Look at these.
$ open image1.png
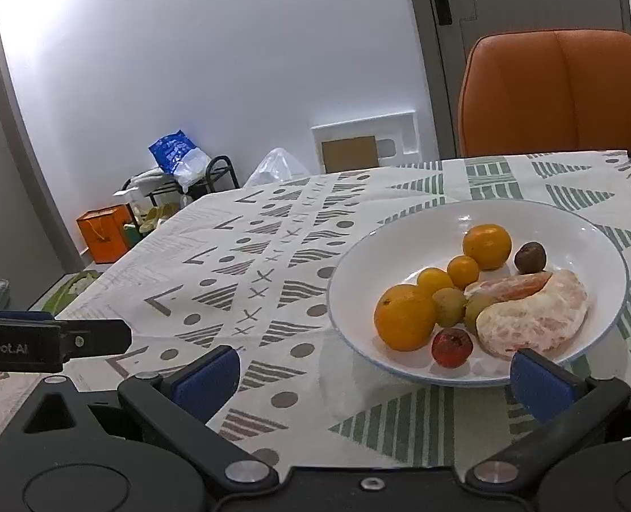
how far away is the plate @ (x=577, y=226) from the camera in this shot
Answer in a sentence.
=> The plate @ (x=577, y=226) appears at a camera distance of 10.9 in.
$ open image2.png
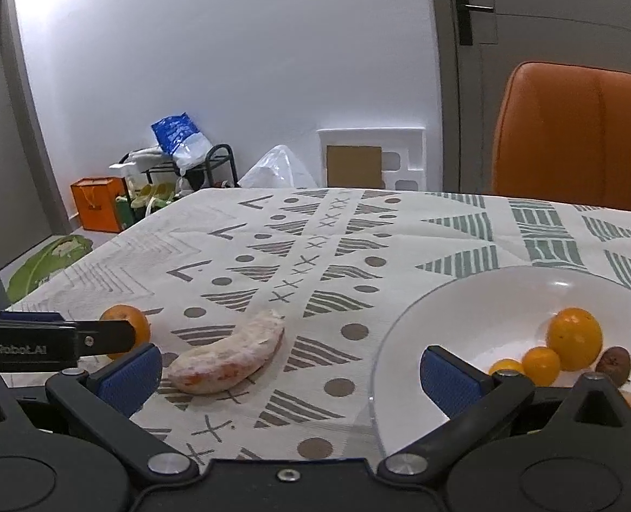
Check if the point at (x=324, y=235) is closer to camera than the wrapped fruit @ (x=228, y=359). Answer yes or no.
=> no
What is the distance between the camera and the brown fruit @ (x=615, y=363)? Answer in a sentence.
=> The z-distance from the camera to the brown fruit @ (x=615, y=363) is 7.1 in.
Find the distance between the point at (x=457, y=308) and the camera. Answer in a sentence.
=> The range from the camera to the point at (x=457, y=308) is 9.5 in.
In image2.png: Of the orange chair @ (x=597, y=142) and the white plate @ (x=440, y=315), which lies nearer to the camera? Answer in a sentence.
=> Between the orange chair @ (x=597, y=142) and the white plate @ (x=440, y=315), the lens is nearest to the white plate.
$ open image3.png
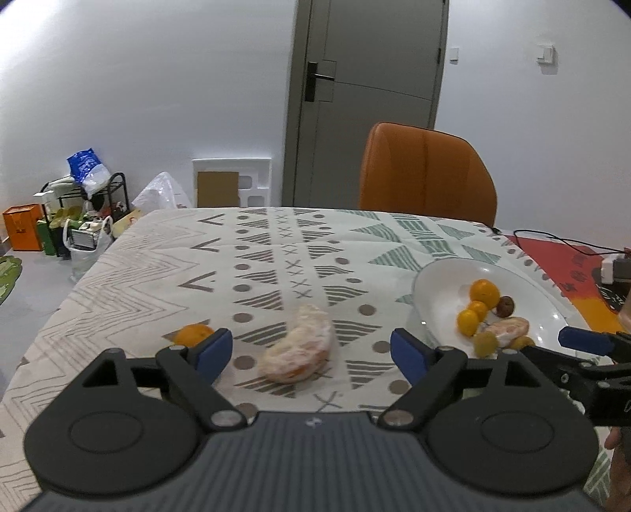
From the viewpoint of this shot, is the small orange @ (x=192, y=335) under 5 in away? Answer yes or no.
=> no
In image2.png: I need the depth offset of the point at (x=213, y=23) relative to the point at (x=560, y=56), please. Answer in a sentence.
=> Subtracting the depth of the point at (x=560, y=56) from that of the point at (x=213, y=23) gives 16.7 in.
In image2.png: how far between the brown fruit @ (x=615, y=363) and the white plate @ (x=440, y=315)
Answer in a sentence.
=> Measured point to point, the brown fruit @ (x=615, y=363) and the white plate @ (x=440, y=315) are 4.6 in apart.
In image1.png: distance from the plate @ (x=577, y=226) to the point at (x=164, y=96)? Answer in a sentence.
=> Taking depth into account, the plate @ (x=577, y=226) and the point at (x=164, y=96) are 84.1 in apart.
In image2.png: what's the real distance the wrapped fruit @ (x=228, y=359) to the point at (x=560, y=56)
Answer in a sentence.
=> The wrapped fruit @ (x=228, y=359) and the point at (x=560, y=56) sit about 63.7 in from each other.
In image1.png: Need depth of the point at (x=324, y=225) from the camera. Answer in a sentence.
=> Judging by eye, the point at (x=324, y=225) is 18.3 in from the camera.
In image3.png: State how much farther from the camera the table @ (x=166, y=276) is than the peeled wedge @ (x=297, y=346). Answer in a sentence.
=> Relative to the camera, the table @ (x=166, y=276) is deeper than the peeled wedge @ (x=297, y=346) by 3.2 in.
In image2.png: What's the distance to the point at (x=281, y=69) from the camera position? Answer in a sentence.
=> The range from the camera to the point at (x=281, y=69) is 65.0 in.
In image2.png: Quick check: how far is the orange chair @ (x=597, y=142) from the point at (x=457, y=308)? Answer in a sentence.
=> Taking depth into account, the orange chair @ (x=597, y=142) and the point at (x=457, y=308) are 23.0 in apart.
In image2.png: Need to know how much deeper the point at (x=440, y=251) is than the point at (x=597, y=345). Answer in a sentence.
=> The depth offset of the point at (x=440, y=251) relative to the point at (x=597, y=345) is 6.3 in.
